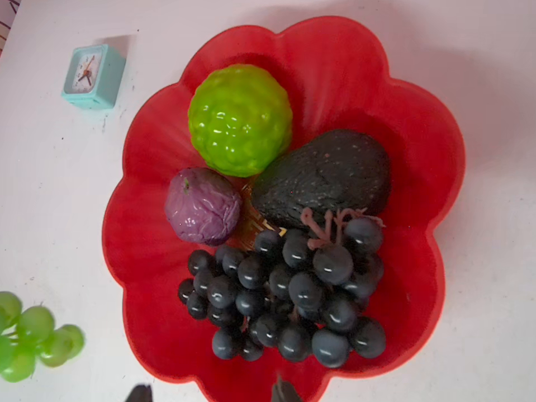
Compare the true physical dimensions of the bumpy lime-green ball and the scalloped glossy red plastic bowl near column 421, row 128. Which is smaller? the bumpy lime-green ball
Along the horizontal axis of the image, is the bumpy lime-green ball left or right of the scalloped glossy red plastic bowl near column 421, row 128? left
